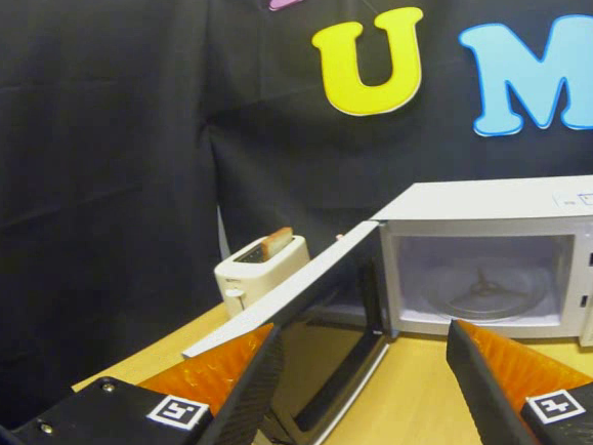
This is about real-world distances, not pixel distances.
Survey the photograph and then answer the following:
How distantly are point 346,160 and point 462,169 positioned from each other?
0.306 metres

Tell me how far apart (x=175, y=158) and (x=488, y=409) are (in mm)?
1043

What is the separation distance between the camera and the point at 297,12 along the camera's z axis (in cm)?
81.6

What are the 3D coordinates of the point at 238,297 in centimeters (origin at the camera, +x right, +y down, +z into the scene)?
(-10.8, 15.4, 58.5)

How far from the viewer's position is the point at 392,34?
0.685m

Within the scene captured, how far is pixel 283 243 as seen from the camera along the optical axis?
0.664 m

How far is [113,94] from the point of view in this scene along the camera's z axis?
0.796m

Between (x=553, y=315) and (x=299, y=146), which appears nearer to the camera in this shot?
(x=553, y=315)

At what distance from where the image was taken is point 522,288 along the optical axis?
1.593 ft

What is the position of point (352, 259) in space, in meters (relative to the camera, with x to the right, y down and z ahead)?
(0.065, 0.051, 0.387)

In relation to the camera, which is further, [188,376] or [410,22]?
[410,22]

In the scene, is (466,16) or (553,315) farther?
(466,16)

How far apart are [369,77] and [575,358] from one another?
2.713 ft

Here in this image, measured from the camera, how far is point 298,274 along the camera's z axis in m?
0.342

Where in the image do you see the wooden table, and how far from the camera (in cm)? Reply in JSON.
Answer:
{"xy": [408, 431], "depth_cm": 32.3}

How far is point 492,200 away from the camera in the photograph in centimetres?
45.8

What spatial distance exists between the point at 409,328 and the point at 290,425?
32.0 centimetres

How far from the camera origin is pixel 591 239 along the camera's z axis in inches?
12.02
